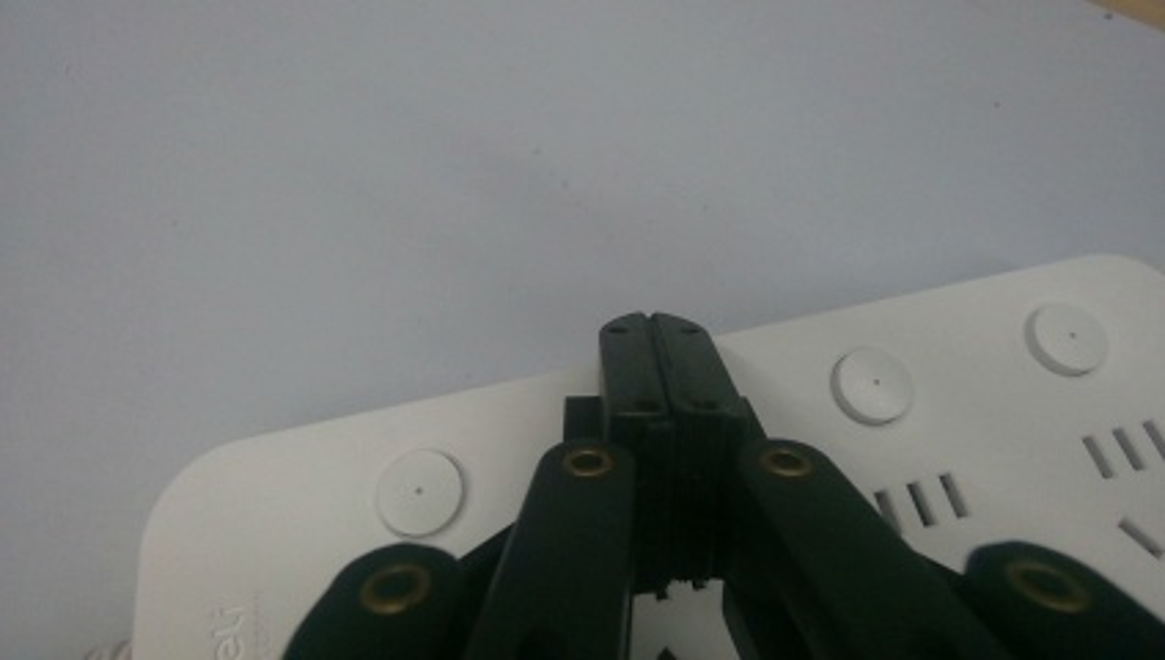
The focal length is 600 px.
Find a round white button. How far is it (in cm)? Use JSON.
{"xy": [419, 488], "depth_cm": 10.2}
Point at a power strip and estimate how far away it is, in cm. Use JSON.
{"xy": [974, 391], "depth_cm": 11.3}
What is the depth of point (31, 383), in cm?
13.9
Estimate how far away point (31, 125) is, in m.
0.168
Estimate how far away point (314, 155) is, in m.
0.167
